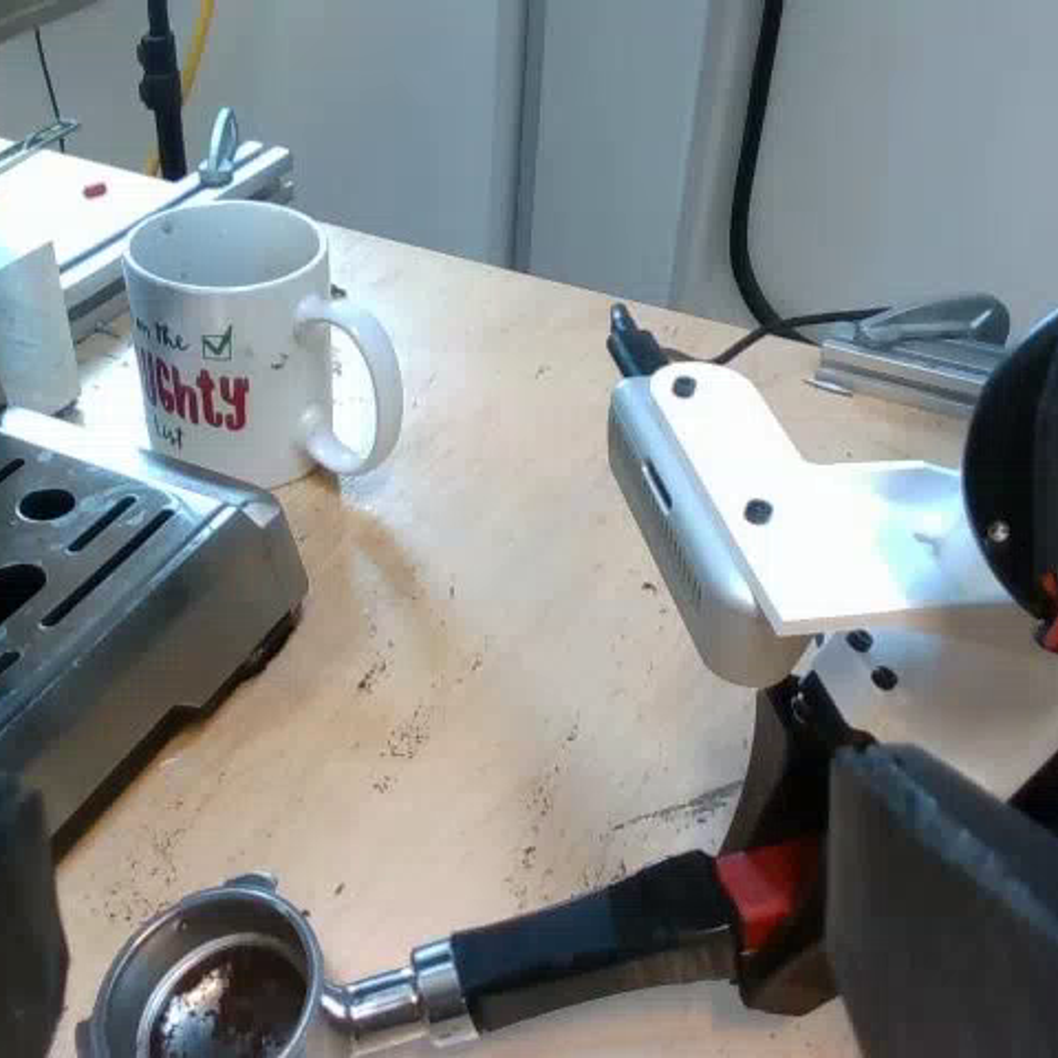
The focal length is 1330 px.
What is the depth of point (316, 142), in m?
1.473
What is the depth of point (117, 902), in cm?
39.9
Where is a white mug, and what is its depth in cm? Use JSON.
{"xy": [258, 373], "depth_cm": 52.6}
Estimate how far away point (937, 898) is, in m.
0.099
